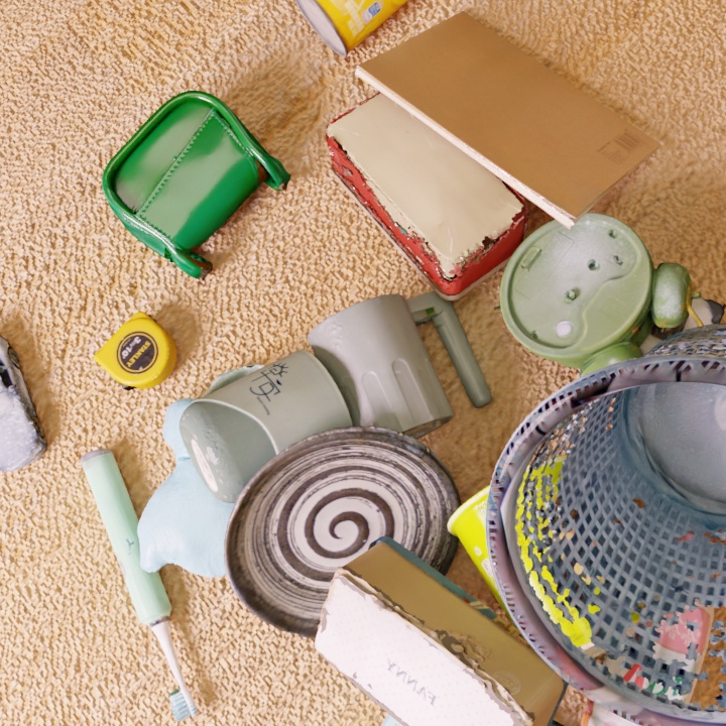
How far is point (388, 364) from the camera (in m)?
0.68
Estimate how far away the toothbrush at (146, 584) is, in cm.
73.3
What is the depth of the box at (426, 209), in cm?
72.6
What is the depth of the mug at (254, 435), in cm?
69.5
